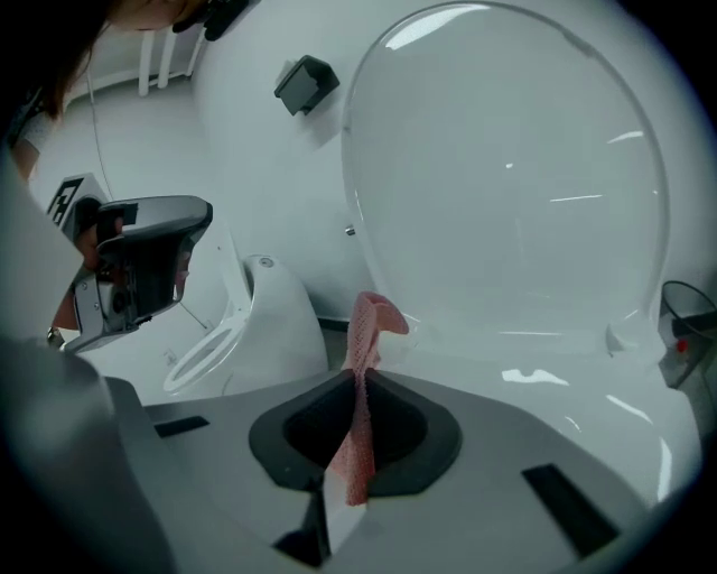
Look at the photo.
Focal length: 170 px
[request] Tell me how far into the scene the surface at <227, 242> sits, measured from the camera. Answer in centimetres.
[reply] About 50 cm.
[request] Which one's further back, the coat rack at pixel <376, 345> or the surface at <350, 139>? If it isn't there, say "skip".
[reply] skip
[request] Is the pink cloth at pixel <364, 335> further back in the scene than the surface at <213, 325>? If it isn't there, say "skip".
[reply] Nope.
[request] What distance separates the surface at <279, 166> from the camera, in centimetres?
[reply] About 61 cm.
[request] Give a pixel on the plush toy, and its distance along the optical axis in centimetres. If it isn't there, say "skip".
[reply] skip
